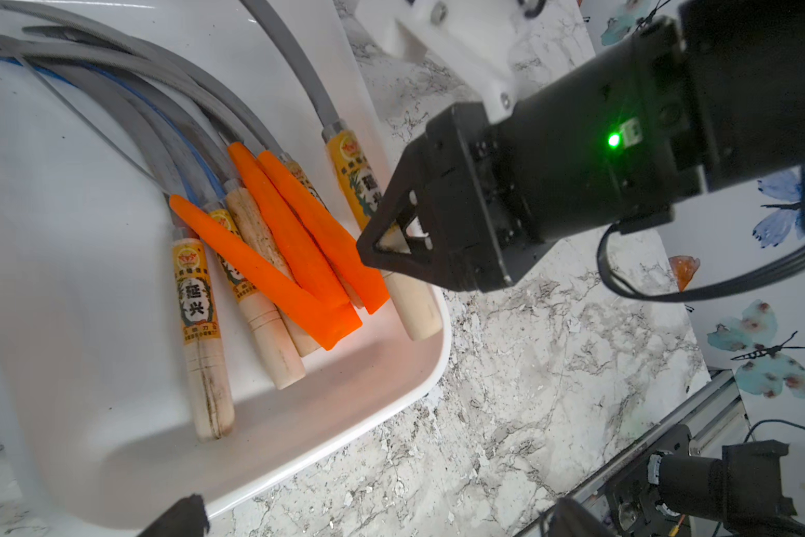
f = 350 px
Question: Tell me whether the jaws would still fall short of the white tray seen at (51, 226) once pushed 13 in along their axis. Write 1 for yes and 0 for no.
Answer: 0

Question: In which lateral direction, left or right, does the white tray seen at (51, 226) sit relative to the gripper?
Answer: Left.

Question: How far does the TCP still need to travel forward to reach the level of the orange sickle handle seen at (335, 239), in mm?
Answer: About 206 mm.

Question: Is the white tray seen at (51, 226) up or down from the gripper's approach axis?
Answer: Up.

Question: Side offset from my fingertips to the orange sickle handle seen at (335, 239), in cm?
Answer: Left: 2.6 cm.

